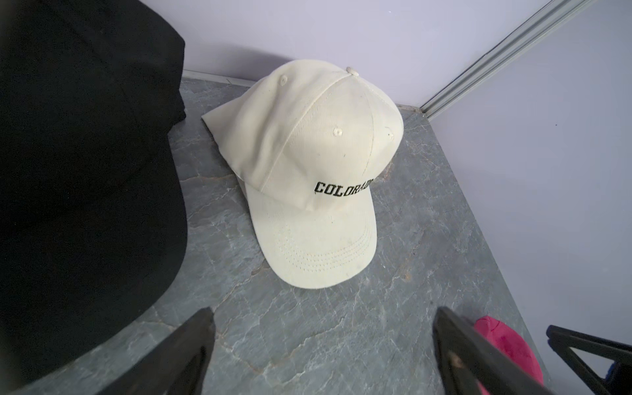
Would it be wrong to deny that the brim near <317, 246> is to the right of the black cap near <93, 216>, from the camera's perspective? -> Yes.
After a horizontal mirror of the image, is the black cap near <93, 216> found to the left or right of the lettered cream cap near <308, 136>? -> Right.
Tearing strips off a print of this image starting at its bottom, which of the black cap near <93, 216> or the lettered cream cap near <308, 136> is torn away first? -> The black cap.
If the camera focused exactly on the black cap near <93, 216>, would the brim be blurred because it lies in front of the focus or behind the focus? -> Behind the focus.
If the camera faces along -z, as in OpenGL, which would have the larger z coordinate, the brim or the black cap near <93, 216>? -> The black cap.
